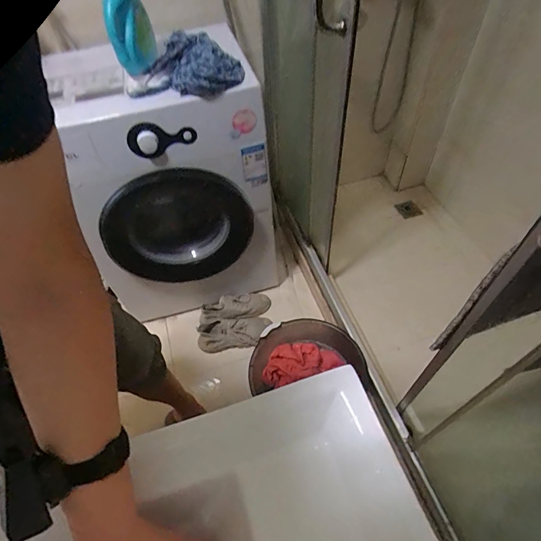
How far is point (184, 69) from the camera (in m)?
0.868
